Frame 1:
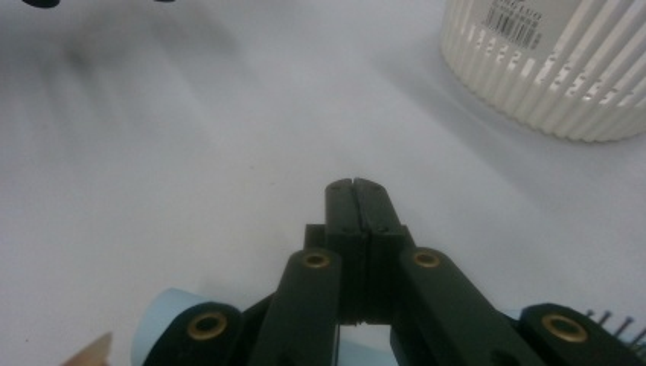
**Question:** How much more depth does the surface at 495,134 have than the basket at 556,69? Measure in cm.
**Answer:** 4.1 cm

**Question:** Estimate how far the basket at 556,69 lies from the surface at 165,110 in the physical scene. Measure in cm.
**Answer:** 22.7 cm

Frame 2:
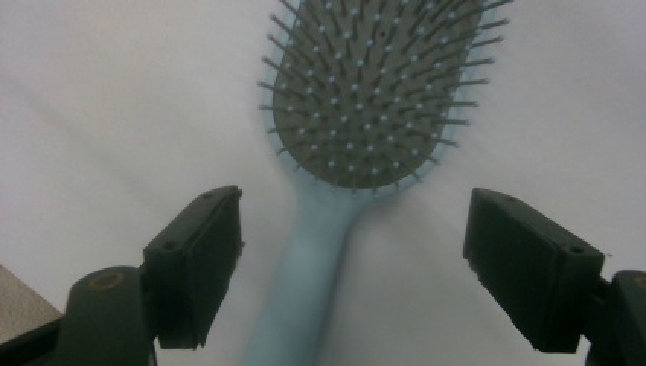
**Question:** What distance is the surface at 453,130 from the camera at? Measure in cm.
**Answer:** 13.9 cm

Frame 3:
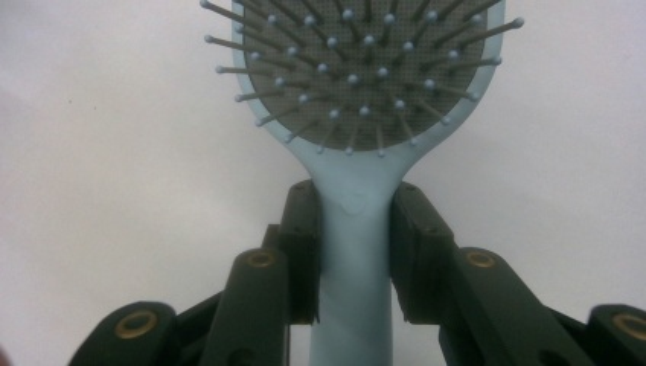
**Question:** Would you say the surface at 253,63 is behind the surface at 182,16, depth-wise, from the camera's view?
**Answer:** no

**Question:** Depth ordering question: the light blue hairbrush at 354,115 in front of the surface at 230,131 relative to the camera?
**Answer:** yes

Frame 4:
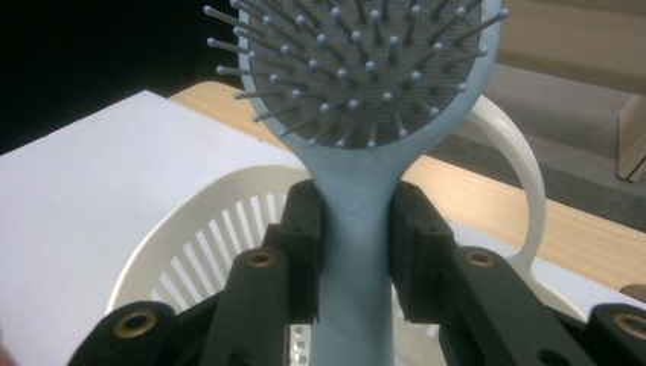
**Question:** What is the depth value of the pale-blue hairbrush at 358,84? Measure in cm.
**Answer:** 8.1 cm

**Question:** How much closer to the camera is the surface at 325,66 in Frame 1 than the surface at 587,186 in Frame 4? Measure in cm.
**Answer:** 108.7 cm

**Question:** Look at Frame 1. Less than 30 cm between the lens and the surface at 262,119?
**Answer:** yes

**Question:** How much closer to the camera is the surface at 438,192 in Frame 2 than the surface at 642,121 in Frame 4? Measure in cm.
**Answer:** 122.8 cm

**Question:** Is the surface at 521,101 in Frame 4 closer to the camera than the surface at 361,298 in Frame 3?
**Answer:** no

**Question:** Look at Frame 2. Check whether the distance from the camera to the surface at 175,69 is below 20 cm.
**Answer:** yes

